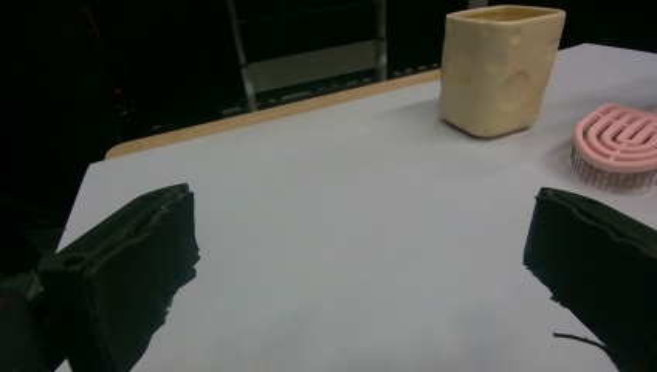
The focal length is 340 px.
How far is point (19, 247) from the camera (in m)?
1.135
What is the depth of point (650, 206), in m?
0.241
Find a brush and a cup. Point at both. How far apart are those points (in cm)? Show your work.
Brush: at (614, 135), depth ~ 27.3 cm
Cup: at (501, 47), depth ~ 28.7 cm
Offset across the image ~ 11.6 cm
Depth offset = 28.7 - 27.3 = 1.4 cm
Total distance = sqrt(offset across the image**2 + depth offset**2) = sqrt(11.6**2 + 1.4**2) = 11.7 cm
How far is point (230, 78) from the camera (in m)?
1.662
